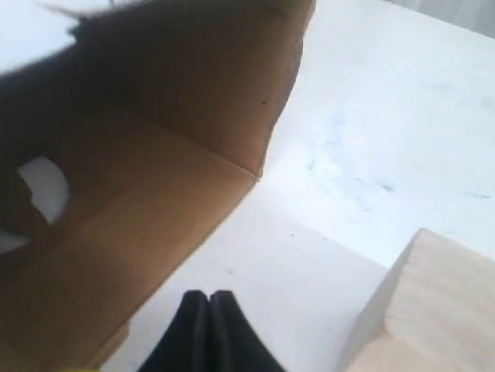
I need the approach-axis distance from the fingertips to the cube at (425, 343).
0.02 m.
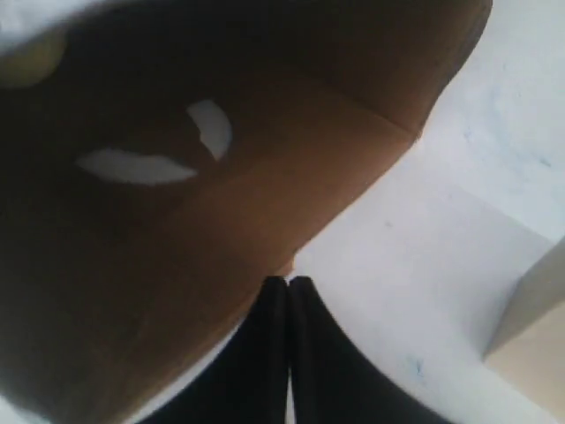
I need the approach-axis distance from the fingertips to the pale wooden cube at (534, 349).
0.02 m.
